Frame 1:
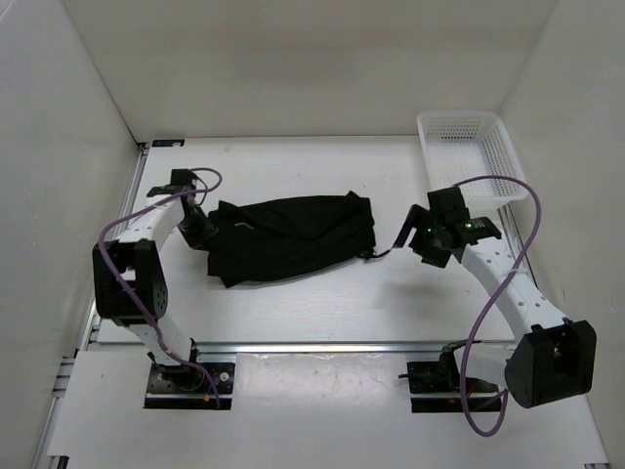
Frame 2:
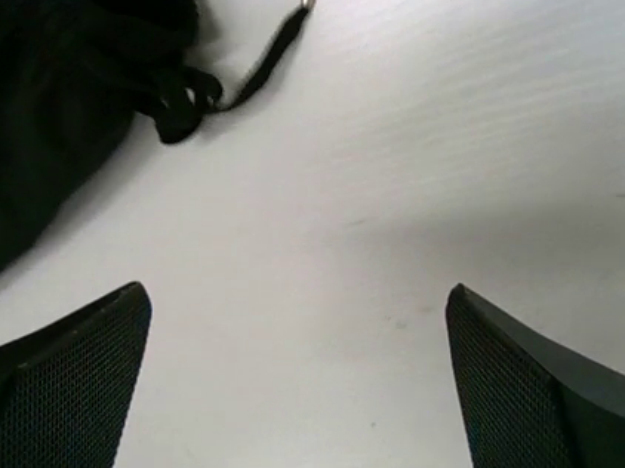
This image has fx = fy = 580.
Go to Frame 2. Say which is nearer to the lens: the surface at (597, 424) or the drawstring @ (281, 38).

the surface at (597, 424)

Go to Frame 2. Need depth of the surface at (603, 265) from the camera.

~236 millimetres

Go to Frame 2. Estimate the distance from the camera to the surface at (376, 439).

~318 millimetres

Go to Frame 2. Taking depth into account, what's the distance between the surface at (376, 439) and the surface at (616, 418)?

~267 millimetres

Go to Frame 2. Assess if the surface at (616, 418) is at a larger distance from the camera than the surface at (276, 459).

no

